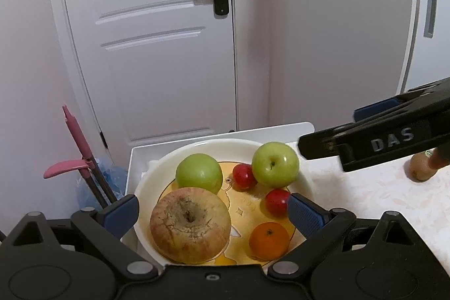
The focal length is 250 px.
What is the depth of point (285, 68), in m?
1.062
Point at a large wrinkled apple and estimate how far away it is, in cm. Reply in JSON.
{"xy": [189, 221], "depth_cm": 19.8}
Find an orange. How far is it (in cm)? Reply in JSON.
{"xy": [268, 239], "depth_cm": 21.1}
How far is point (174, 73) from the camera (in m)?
1.171
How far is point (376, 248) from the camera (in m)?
0.061
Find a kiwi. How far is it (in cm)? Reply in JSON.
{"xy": [421, 171], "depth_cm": 26.9}
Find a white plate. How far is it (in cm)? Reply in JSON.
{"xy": [222, 149], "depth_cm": 33.9}
